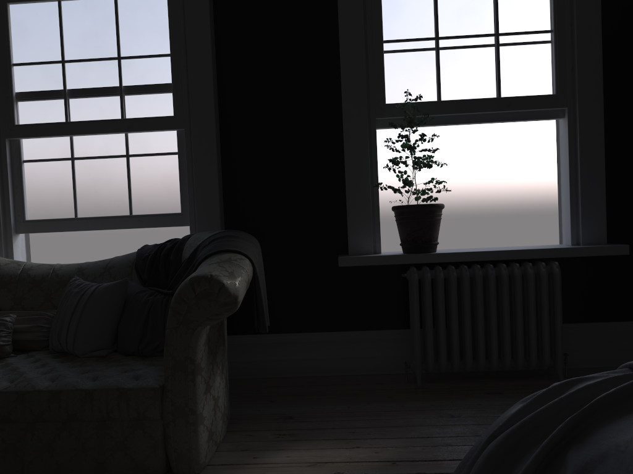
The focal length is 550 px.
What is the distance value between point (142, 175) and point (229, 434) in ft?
6.93

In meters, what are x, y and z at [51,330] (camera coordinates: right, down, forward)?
(-1.59, 0.50, 3.29)

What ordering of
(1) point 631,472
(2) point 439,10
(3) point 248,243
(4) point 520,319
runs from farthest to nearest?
(2) point 439,10, (4) point 520,319, (3) point 248,243, (1) point 631,472

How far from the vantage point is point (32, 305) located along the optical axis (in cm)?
354

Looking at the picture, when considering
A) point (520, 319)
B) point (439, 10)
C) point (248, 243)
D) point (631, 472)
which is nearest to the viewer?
point (631, 472)

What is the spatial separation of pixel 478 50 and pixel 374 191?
4.12 feet

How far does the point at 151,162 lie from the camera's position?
13.6 feet

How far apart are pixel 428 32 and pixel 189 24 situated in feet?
5.70

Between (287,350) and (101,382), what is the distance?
5.77 ft

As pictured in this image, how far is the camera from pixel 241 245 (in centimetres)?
291

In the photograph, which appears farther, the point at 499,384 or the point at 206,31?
the point at 206,31

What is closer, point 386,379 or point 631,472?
point 631,472

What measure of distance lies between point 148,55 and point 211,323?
97.5 inches

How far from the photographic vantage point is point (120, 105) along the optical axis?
161 inches

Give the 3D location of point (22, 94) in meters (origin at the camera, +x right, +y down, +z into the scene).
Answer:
(-2.21, -1.16, 4.13)

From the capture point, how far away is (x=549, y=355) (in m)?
3.72

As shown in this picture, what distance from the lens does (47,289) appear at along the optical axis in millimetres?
3568

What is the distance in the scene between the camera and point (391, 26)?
3.97 metres

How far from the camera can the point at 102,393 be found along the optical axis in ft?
8.41

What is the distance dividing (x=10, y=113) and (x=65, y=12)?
2.81ft

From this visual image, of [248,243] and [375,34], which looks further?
[375,34]

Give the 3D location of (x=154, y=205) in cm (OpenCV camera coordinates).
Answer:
(-123, -32, 417)

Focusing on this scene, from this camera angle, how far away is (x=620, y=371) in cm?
173
